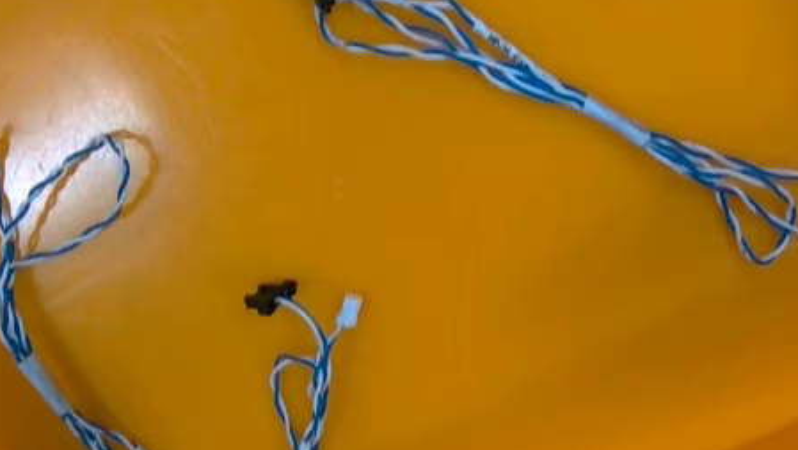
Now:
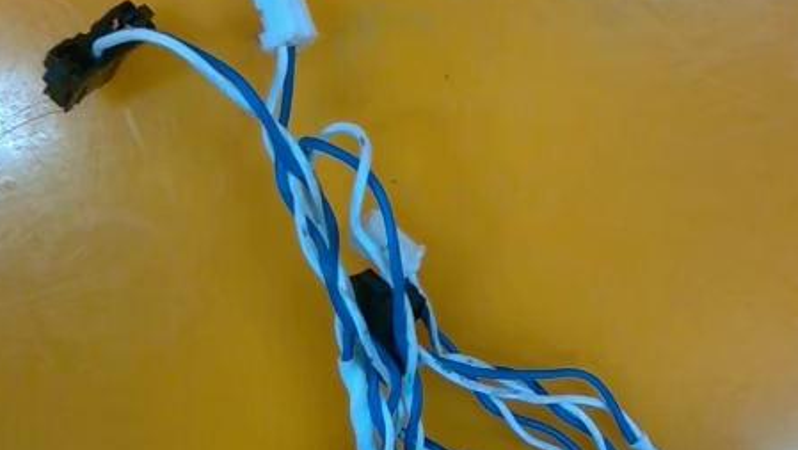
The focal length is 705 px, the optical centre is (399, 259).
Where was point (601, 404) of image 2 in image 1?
[447, 5]
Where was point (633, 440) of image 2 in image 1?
[472, 24]
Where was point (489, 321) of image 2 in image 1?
out of view
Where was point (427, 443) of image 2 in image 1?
[355, 45]
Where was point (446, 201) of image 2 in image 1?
out of view
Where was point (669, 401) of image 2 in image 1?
out of view
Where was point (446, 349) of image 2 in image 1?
out of view
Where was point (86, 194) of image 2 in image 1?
out of view
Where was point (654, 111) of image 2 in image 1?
out of view
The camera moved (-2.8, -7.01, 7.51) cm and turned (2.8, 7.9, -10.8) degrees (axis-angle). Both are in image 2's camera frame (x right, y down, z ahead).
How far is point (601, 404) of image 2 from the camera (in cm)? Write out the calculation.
Match in image 1: (447, 5)
Lens distortion: small
With the camera's turn undone = (447, 5) rotated by (-2.8, -7.9, 10.8) degrees = (393, 48)
Shift in y = 48 - 404 = -356 px
Pixels from centre = 48 - 259 = -211 px
Depth = (focal length × move down - pixels from centre × move ahead) / shift = (705 × (-7.01) - (-211) × 7.51) / (-356) = (-4942.05 - (-1584.61)) / (-356) = -3357.44 / (-356) = 9.4 cm
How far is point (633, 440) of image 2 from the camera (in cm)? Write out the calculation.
Match in image 1: (472, 24)
Lens distortion: small
With the camera's turn undone = (472, 24) rotated by (-2.8, -7.9, 10.8) degrees = (413, 72)
Shift in y = 72 - 440 = -368 px
Pixels from centre = 72 - 259 = -187 px
Depth = (focal length × move down - pixels from centre × move ahead) / shift = (705 × (-7.01) - (-187) × 7.51) / (-368) = (-4942.05 - (-1404.37)) / (-368) = -3537.68 / (-368) = 9.6 cm
